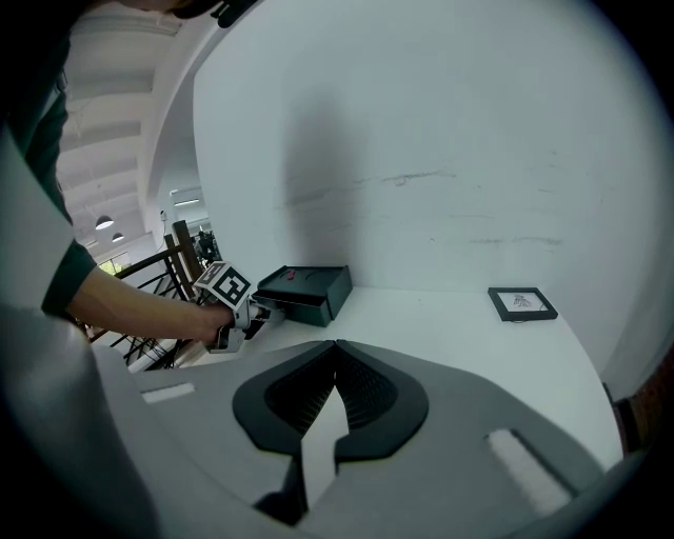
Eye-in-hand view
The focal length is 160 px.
what is distance of the point at (455, 272) to the camera
(in millimetres) Return JSON.
=> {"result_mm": 342}
Camera distance of the box located at (305, 290) in millimetres? Return JSON.
=> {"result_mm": 385}
How far into the scene is the point at (290, 343), counting from the camera in millimetres? Return JSON.
=> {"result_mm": 320}
what is distance between the point at (237, 180) and the box located at (305, 290)
(in millimetres) Return JSON.
=> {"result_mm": 544}
Who's closer to the camera, the point at (435, 315) or the point at (237, 180)? Return JSON.
=> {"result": "point at (435, 315)"}
Are the camera and the point at (351, 327) separated by more than 550 millimetres? Return JSON.
=> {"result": false}
Who's closer to the camera, the point at (427, 232) or the point at (283, 276)? Return JSON.
=> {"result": "point at (427, 232)"}
how far between the point at (351, 327) and the point at (427, 232)
(in millimetres) Return JSON.
=> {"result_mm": 281}
